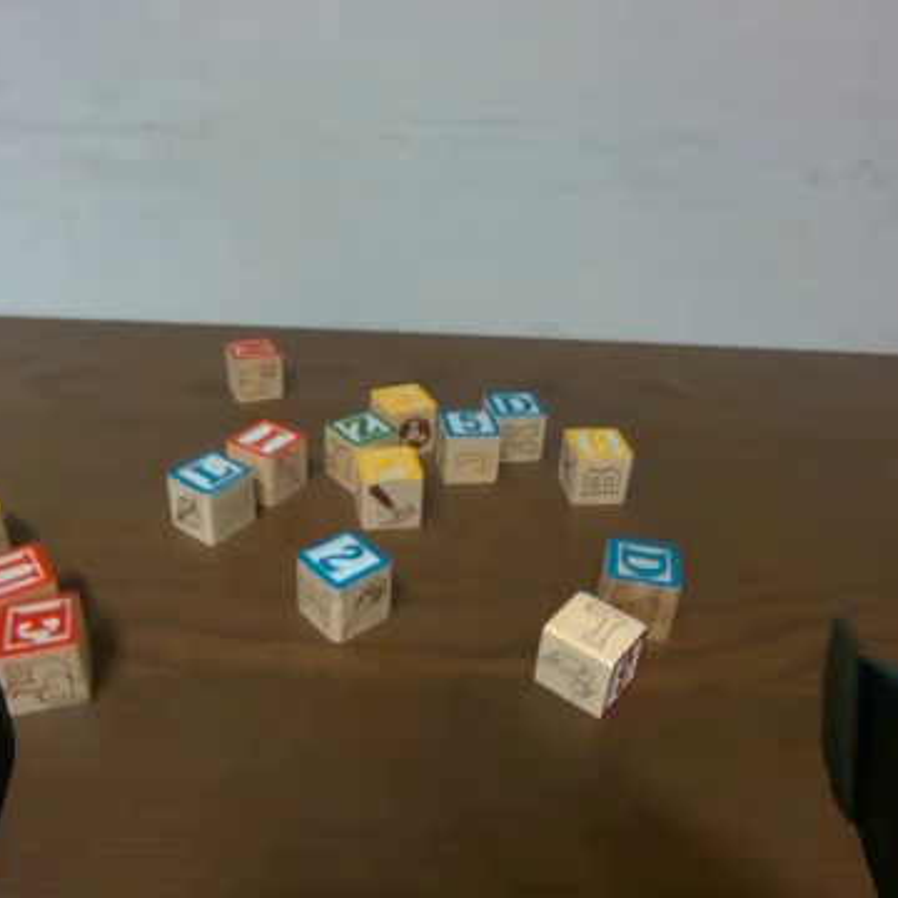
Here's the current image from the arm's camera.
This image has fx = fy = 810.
end effector to the block at 587,657 axial (centimetres): 17.2
end effector to the blue-bordered cube at 210,482 axial (centimetres): 26.8
the block at 587,657 side-to-side offset (centimetres; count right as positive): 6.5
lateral correction for the blue-bordered cube at 210,482 (centimetres; count right as positive): -9.6
